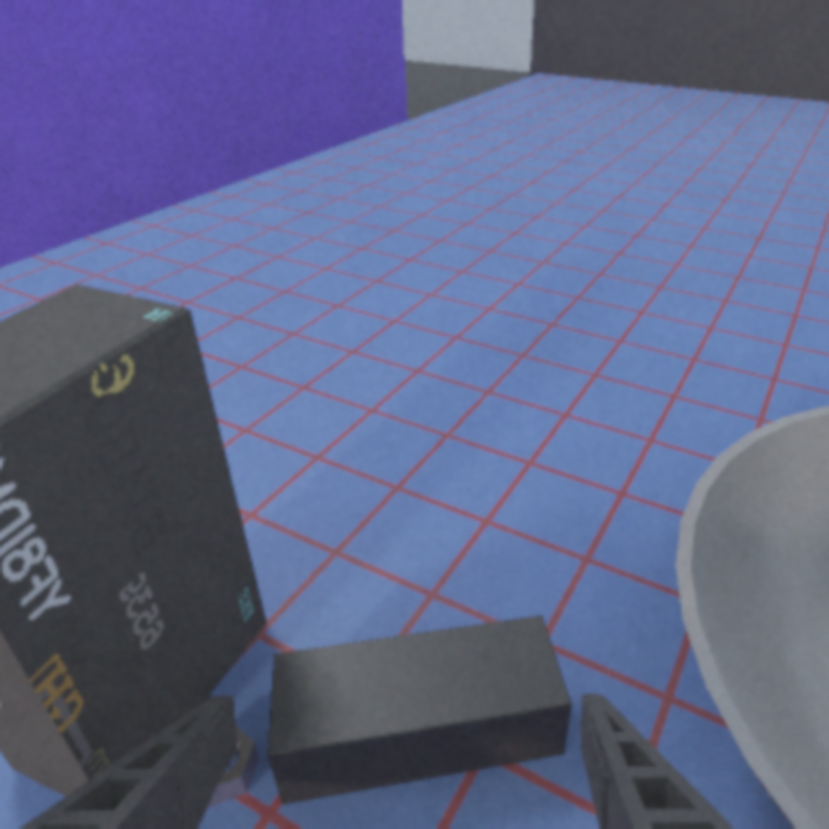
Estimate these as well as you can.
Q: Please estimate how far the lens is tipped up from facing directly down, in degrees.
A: 55
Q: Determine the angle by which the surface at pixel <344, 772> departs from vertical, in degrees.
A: 0
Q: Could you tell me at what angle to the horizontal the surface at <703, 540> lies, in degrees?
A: 59
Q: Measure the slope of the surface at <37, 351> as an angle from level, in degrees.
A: 0
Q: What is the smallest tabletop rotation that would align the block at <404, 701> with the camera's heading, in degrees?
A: 85
